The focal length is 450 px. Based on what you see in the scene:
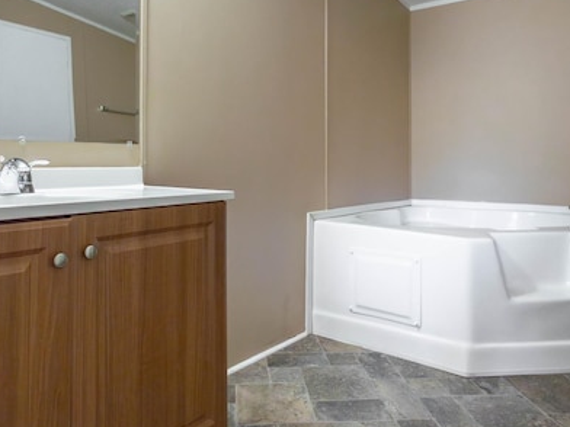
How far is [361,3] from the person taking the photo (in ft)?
9.62

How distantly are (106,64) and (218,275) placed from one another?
35.1 inches

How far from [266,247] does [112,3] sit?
1255 mm

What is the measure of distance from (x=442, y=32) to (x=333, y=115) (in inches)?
60.5

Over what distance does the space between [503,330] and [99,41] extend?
208 centimetres

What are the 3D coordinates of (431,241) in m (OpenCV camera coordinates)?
(0.69, 0.13, 2.16)

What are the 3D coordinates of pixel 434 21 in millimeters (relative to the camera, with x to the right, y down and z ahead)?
(1190, -1547, 3564)

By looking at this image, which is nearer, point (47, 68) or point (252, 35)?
point (47, 68)

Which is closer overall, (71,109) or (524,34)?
(71,109)

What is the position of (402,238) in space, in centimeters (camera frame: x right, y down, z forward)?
(58, 12, 226)

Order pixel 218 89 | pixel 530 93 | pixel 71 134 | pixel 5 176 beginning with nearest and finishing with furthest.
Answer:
1. pixel 5 176
2. pixel 71 134
3. pixel 218 89
4. pixel 530 93

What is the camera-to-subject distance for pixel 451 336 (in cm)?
211

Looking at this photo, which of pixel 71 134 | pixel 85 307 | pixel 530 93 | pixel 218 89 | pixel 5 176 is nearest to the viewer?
pixel 85 307

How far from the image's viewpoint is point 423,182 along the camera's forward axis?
144 inches

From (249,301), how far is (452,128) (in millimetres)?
2300

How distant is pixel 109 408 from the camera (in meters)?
1.00

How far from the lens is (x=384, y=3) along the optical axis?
324 centimetres

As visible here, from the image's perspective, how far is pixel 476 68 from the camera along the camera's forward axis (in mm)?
3413

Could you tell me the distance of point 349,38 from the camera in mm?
2820

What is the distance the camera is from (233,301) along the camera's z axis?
2.04 meters

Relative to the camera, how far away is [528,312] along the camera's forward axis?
210 centimetres

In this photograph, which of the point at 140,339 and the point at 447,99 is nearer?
the point at 140,339

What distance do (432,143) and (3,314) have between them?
335 cm
